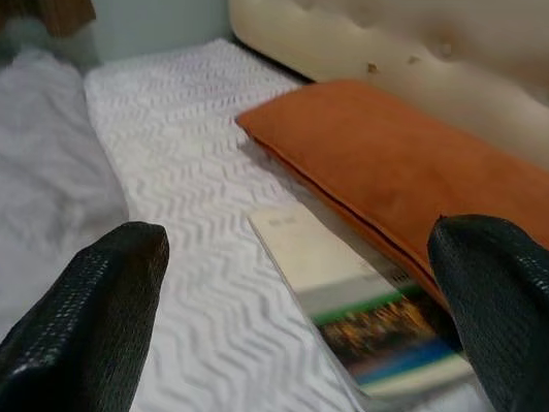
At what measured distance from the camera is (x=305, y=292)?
46.3 centimetres

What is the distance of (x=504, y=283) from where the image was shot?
0.073 meters

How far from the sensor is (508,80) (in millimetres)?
539

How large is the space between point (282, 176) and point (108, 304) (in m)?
0.578

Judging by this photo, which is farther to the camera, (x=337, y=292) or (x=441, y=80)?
(x=441, y=80)

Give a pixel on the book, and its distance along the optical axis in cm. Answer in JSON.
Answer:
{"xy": [352, 295], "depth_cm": 46.3}

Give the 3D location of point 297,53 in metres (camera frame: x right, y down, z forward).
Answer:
(0.049, -0.321, 0.872)

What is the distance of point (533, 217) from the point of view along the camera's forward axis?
1.355ft

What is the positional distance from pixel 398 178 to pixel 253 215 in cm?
19.9

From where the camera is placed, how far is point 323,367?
0.403m

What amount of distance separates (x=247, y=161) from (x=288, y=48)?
35.7 cm

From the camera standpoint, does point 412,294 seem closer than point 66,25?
Yes

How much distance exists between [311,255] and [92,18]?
2.348ft

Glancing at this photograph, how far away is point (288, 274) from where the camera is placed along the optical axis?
1.582 ft

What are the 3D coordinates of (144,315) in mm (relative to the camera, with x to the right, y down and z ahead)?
(-27, 23, 87)

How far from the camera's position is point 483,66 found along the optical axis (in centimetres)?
56.2

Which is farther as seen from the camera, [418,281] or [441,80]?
[441,80]

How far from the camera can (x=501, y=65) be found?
54.1cm
